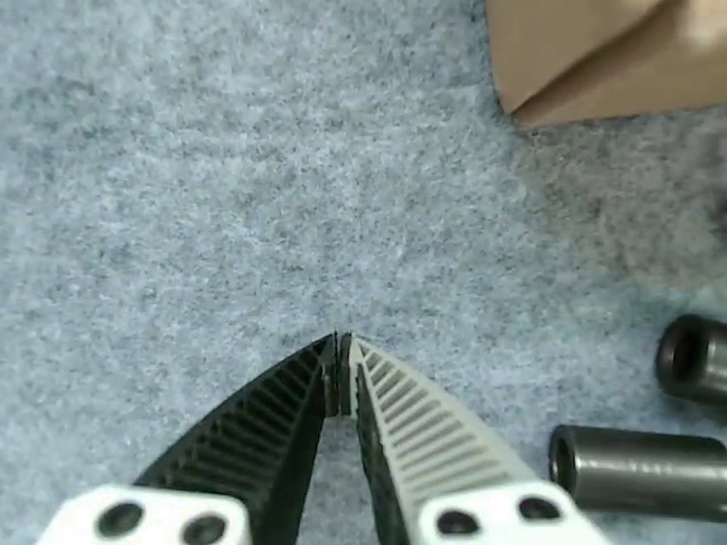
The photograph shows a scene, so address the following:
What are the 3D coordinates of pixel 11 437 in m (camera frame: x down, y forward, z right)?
(0.043, 0.133, -0.091)

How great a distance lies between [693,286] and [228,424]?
0.343 feet

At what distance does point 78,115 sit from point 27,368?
64mm

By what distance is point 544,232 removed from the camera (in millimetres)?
117

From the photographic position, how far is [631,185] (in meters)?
0.11

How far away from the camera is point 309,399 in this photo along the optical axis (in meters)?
0.10

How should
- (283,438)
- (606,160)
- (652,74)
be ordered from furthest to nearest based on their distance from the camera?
(606,160)
(283,438)
(652,74)

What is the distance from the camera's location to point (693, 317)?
0.369 ft

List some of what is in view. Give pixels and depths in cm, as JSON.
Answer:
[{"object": "cardboard box", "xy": [603, 58], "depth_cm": 6.3}]

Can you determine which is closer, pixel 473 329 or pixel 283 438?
pixel 283 438

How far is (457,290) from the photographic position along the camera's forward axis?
0.392ft

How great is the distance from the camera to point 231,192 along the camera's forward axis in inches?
4.69

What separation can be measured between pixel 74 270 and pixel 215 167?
0.142 ft

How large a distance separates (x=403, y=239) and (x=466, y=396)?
0.04 m

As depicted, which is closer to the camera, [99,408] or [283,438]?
[283,438]

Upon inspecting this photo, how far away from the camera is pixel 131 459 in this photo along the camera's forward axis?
131 millimetres

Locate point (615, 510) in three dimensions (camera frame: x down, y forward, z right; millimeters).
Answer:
(52, 111, 54)

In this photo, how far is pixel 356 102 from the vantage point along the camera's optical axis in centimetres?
11.5
